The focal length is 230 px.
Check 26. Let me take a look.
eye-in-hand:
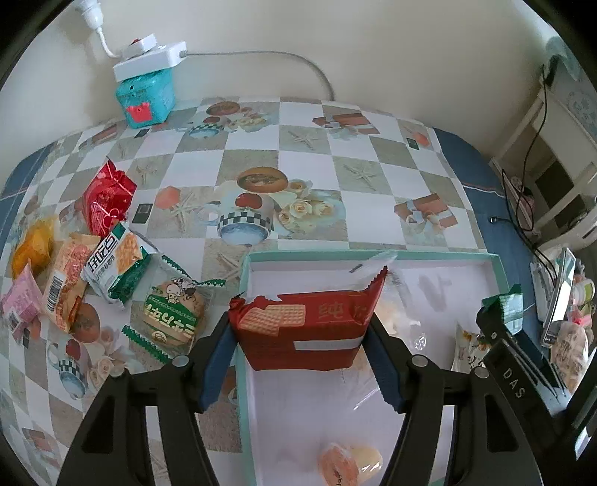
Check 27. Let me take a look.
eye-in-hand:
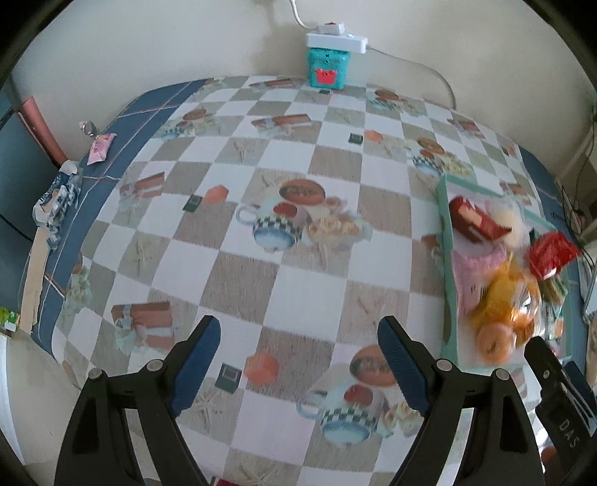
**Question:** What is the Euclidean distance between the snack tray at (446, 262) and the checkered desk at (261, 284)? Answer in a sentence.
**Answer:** I get 8 inches.

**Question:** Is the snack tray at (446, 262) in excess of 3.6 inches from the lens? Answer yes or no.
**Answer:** yes

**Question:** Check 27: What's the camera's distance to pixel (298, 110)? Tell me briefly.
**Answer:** 13 inches, roughly.

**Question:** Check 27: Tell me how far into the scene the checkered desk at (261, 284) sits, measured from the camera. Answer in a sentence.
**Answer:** That's 8 inches.

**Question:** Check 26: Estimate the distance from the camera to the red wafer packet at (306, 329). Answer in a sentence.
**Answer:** The red wafer packet at (306, 329) sits about 4 inches away.

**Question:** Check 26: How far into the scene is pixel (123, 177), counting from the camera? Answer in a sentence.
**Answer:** I'd say 6 inches.

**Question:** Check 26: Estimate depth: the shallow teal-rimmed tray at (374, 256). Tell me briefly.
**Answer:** 7 inches or so.

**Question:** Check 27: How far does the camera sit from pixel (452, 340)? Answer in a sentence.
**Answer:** Its depth is about 6 inches.

